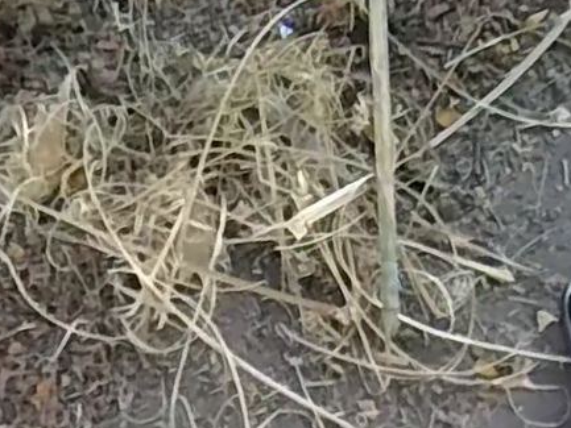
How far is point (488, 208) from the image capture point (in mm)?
809

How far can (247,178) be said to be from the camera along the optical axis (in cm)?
77.5

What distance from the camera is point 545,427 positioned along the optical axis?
0.69 m

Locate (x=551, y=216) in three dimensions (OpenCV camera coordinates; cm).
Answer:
(27.2, 0.3, 80.4)

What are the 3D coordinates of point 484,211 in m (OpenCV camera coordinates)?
(0.204, -0.003, 0.809)

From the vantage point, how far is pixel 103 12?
0.84 metres

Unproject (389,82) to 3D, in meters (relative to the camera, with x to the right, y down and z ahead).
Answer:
(0.108, -0.136, 0.826)

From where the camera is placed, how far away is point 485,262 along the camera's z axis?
776mm

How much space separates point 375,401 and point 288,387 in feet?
0.27

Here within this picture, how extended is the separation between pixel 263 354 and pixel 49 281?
0.21 meters

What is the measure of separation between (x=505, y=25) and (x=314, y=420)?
47.5 cm

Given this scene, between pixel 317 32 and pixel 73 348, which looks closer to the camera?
pixel 73 348

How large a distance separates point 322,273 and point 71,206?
0.23 m

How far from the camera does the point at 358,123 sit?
0.79 meters

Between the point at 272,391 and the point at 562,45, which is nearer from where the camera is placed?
the point at 272,391

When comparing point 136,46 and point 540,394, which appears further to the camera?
point 136,46

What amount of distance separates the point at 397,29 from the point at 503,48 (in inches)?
4.73

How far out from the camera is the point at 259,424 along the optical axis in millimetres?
740

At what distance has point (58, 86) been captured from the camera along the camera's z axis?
798mm

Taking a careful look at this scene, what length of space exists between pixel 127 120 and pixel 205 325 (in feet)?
0.69

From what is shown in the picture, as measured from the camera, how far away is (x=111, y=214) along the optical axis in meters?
0.73
